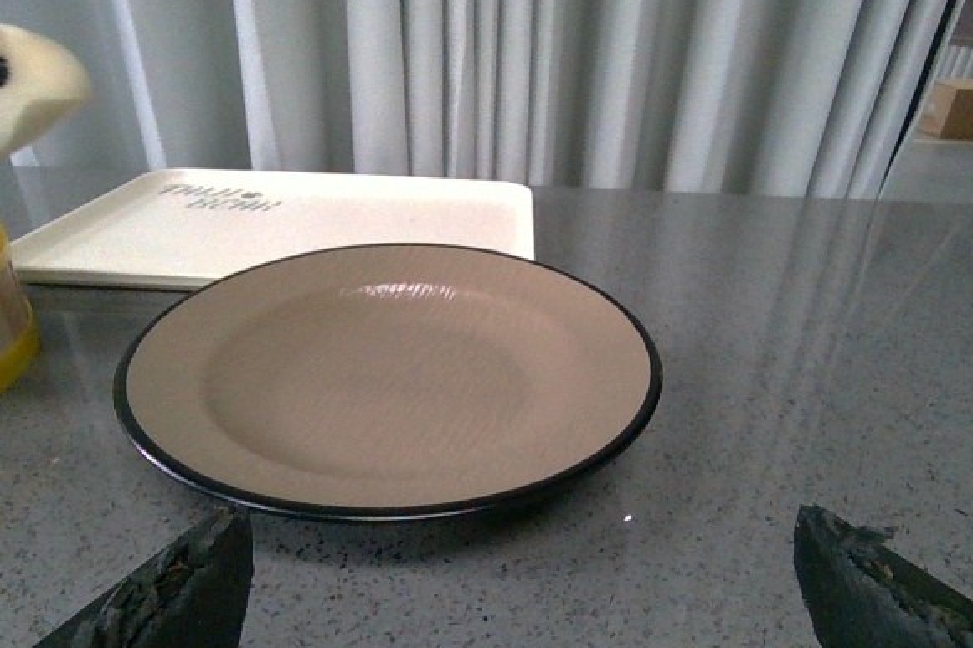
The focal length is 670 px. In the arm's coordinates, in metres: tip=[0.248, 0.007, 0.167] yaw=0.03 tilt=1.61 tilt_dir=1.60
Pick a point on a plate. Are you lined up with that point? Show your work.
Plate: pixel (389, 375)
Going straight down, the gripper lands: below the image
Offset right in the image ~ -0.042 m
Offset up in the image ~ 0.214 m
Image right, in the arm's axes = (cos(yaw), sin(yaw)) = (cos(0.03), sin(0.03)) = (1.000, 0.030)
Image up, in the arm's axes = (-sin(yaw), cos(yaw)) = (-0.030, 1.000)
Move = offset right * image right + offset up * image up = -0.042 * (1.000, 0.030) + 0.214 * (-0.030, 1.000) = (-0.048, 0.213) m
Goal = tip + move = (0.248, 0.007) + (-0.048, 0.213) = (0.200, 0.220) m
Distance to move = sqrt((-0.048)**2 + 0.213**2) = 0.218 m
Lined up (within 0.02 m)? 0.218 >= 0.02, so no
